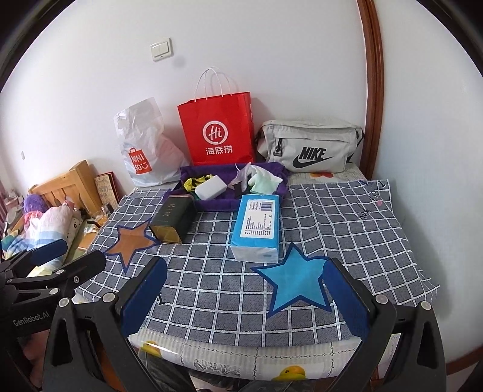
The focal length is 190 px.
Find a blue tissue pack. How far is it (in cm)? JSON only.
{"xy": [254, 242], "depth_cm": 34.0}
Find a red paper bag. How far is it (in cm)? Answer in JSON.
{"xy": [217, 124], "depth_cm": 56.1}
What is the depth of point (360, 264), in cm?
31.8
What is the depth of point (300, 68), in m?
0.518
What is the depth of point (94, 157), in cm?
77.5
